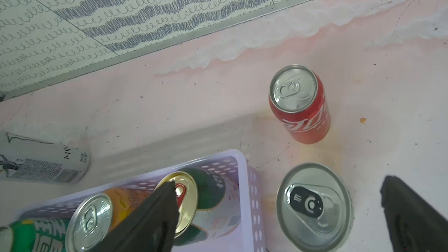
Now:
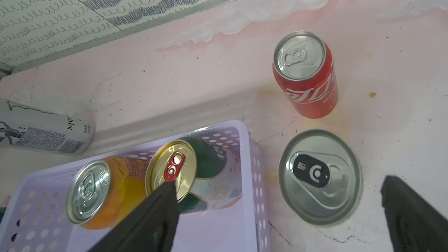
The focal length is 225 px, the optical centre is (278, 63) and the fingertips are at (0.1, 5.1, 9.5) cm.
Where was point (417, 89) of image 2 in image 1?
[403, 114]
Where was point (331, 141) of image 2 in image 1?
[324, 173]
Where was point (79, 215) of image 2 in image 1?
[81, 250]
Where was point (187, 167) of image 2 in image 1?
[188, 199]
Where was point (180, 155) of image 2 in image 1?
[181, 187]
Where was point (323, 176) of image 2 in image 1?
[317, 207]
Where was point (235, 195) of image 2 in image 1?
[233, 223]
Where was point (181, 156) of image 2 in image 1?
[182, 188]
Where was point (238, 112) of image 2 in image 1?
[235, 138]
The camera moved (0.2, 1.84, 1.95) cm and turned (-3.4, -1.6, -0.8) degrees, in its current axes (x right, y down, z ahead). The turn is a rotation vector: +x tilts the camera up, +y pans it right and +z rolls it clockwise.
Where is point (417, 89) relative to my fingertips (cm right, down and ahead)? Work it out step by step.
Same point in image 1: (403, 114)
Lens distortion: small, but non-square pixels can throw off triangulation
Estimated depth ≈ 28.8 cm
Right of the camera ≈ 17.8 cm
Down from the camera ≈ 3.1 cm
From the fingertips = (right, down, depth) - fingertips = (17.8, 3.1, 28.8) - (0.1, 5.1, 9.5) = (17.7, -2.0, 19.3) cm
Between the fingers? no
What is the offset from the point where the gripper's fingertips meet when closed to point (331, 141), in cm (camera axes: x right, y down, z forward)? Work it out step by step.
Same point in image 1: (324, 173)
Lens distortion: small, but non-square pixels can throw off triangulation
Estimated depth ≈ 15.5 cm
Right of the camera ≈ 3.7 cm
Down from the camera ≈ 5.1 cm
From the fingertips = (right, down, depth) - fingertips = (3.7, 5.1, 15.5) - (0.1, 5.1, 9.5) = (3.6, 0.0, 6.0) cm
Between the fingers? no
